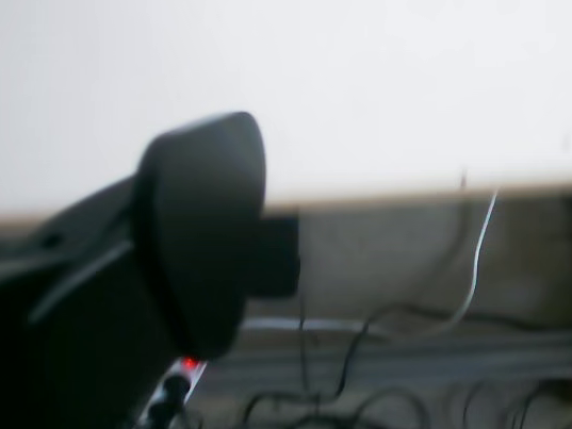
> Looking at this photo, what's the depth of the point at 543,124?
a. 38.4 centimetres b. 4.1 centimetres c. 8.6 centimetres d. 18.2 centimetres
d
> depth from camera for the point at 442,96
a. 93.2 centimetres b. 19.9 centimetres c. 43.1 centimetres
b
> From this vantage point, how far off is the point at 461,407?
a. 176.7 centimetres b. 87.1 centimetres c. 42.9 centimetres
b
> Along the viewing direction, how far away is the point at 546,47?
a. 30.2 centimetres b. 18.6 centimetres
b
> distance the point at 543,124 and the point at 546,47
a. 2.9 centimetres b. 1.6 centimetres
a
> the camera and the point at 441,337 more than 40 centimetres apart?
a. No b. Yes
b
